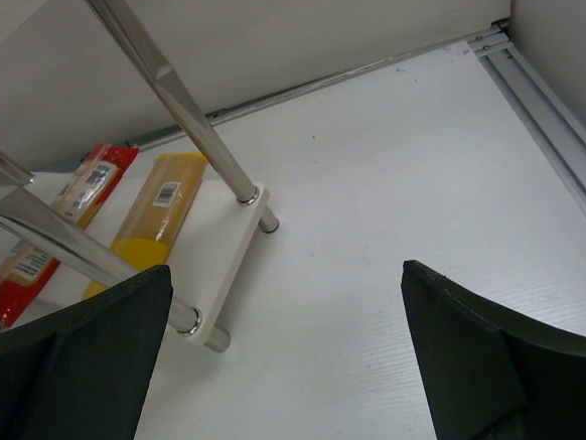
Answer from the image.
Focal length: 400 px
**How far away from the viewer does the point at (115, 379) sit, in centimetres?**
Maybe 10.7 centimetres.

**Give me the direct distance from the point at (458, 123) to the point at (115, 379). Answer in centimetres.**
My estimate is 51.2 centimetres.

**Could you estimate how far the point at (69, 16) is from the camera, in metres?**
0.612 metres from the camera.

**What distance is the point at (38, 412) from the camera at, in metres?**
0.077 metres or so.

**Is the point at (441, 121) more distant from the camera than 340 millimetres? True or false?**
true

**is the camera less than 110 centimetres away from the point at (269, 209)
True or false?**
true

